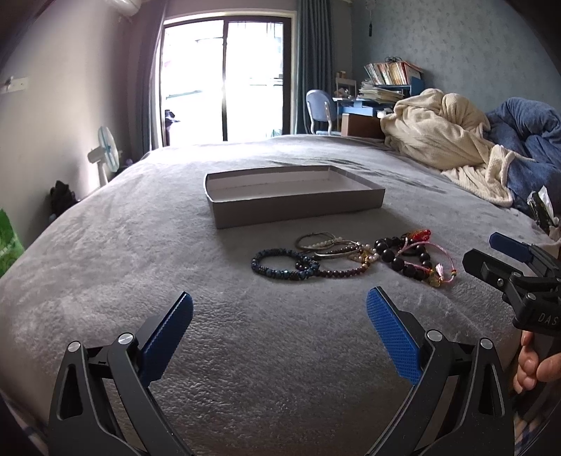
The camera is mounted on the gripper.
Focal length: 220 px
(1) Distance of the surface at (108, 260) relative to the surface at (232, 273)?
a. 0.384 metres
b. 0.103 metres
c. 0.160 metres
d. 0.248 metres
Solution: c
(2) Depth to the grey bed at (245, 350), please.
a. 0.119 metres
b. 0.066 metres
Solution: a
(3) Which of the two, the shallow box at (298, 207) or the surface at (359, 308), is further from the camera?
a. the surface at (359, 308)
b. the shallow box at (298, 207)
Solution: b
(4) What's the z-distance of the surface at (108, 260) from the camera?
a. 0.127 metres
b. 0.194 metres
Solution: b
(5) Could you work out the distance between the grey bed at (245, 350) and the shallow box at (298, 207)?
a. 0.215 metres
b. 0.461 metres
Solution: a
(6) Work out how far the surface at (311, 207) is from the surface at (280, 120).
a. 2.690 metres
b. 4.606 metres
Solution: a
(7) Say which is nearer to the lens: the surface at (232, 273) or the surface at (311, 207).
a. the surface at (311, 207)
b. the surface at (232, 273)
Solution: b
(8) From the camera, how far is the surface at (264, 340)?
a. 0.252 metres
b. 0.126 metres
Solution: b
